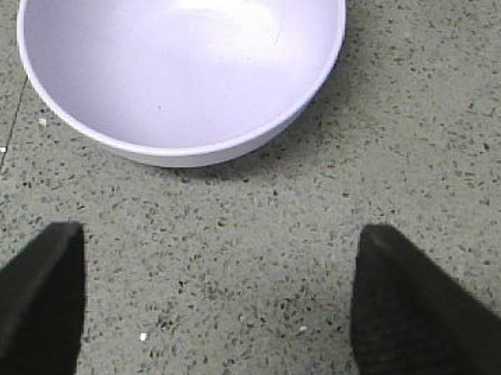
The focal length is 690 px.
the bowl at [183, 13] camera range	33.9 centimetres
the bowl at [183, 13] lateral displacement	left 1.8 centimetres
